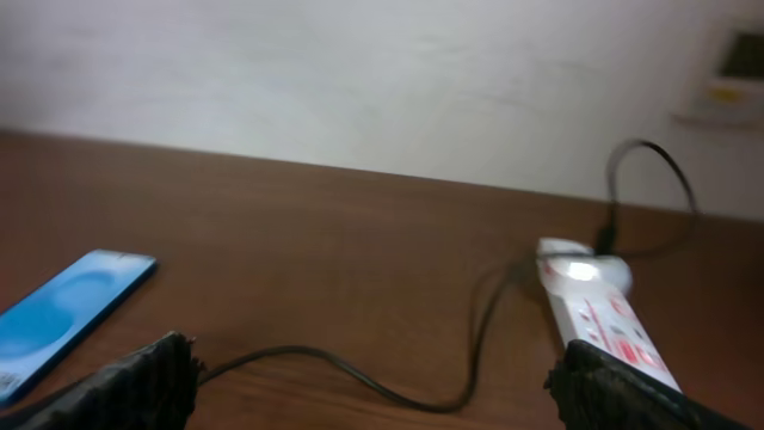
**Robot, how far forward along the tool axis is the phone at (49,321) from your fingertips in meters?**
0.165 metres.

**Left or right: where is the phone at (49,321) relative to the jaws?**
Left.

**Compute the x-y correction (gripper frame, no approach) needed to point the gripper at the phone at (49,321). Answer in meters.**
Left by 0.260 metres; down by 0.131 metres.

